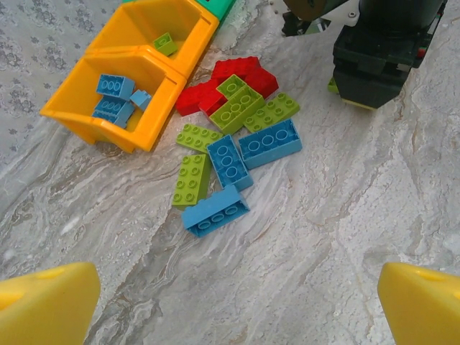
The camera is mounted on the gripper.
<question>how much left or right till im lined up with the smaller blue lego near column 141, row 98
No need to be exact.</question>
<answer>5 inches to the left</answer>
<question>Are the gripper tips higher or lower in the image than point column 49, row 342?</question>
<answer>higher</answer>
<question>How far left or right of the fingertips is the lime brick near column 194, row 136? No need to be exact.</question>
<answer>2 inches to the left</answer>
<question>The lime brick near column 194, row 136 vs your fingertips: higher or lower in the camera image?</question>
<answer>higher</answer>
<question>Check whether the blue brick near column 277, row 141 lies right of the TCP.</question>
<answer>yes</answer>
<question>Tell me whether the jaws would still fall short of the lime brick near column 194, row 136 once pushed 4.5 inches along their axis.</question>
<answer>yes</answer>
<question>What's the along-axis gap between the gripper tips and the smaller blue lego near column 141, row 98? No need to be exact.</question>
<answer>13 inches</answer>
